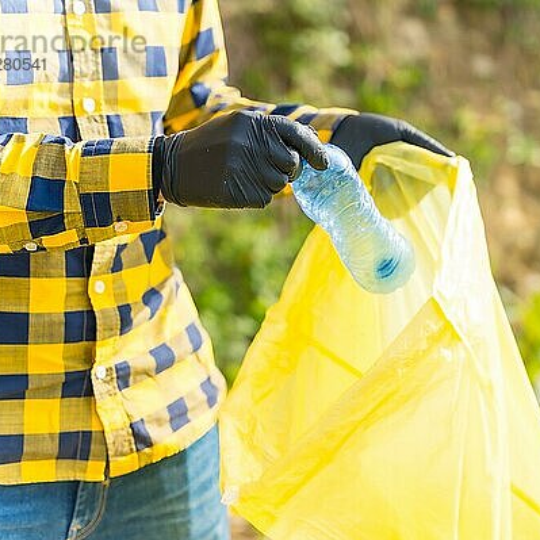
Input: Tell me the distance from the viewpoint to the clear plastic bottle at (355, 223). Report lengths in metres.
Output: 1.86 metres
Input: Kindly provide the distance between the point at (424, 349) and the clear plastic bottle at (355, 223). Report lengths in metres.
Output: 0.16 metres
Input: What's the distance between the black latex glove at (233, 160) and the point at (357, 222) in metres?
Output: 0.21 metres
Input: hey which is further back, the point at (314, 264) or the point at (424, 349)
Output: The point at (314, 264)
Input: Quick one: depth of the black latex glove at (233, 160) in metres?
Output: 1.69 metres
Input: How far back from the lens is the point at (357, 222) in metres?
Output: 1.86 metres
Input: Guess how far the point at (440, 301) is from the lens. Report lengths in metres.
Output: 1.78 metres
